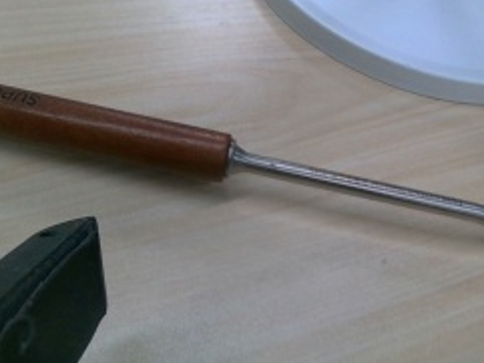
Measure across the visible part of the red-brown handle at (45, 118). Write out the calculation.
Real span ≈ 1.6 cm
Endpoints: (40, 142), (50, 97)
Span in the image = √((50 − 40)² + (142 − 97)²) = 46 px
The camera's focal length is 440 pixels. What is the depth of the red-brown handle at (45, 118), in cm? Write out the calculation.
Depth = focal length × real span ÷ span in the image = 440 × 1.6 ÷ 46 = 15.3 cm
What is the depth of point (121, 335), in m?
0.134
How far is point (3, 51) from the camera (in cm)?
18.7
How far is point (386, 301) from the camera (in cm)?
15.1
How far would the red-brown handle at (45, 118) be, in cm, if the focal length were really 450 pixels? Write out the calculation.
Depth = focal length × real span ÷ span in the image = 450 × 1.6 ÷ 46 = 15.7 cm
